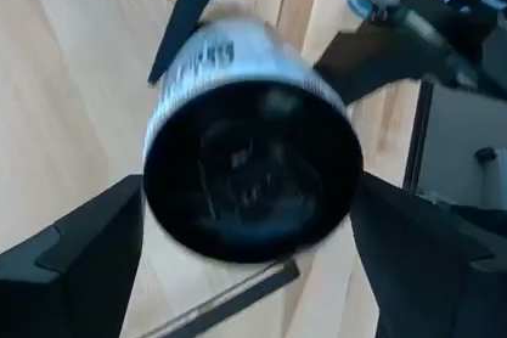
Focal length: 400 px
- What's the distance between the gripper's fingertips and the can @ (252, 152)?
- 0.017 meters
